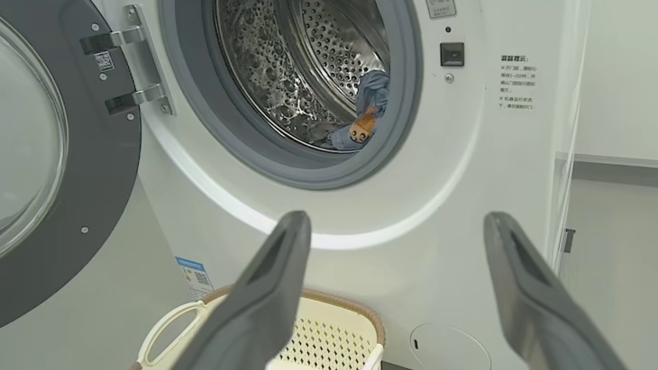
The range from the camera to the spot at (x=626, y=181) is 39.6 inches.
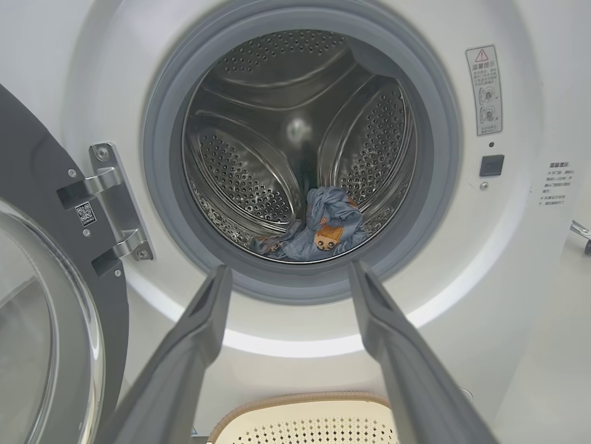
The range from the camera to the spot at (x=466, y=230) is 13.4 inches.
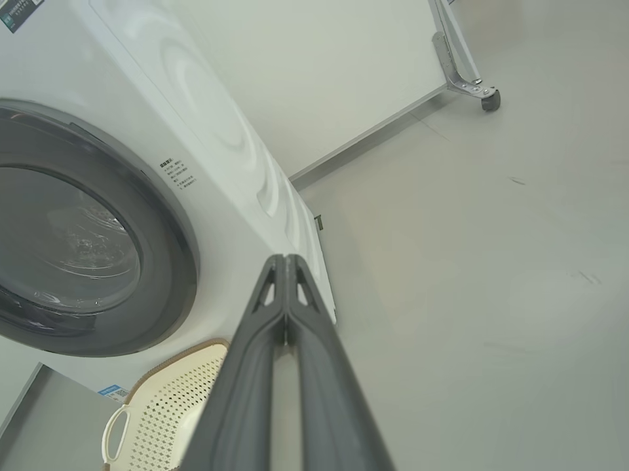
The range from the camera to the spot at (x=544, y=240) is 24.2 inches.
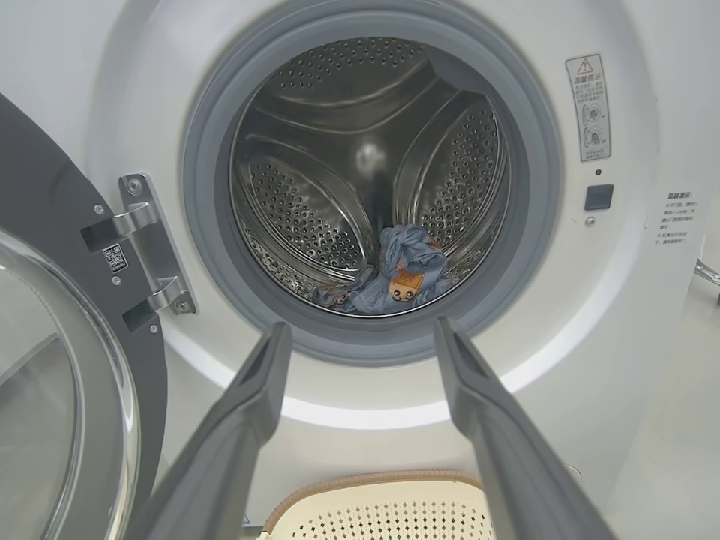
The range from the camera to the spot at (x=575, y=325) is 14.1 inches.
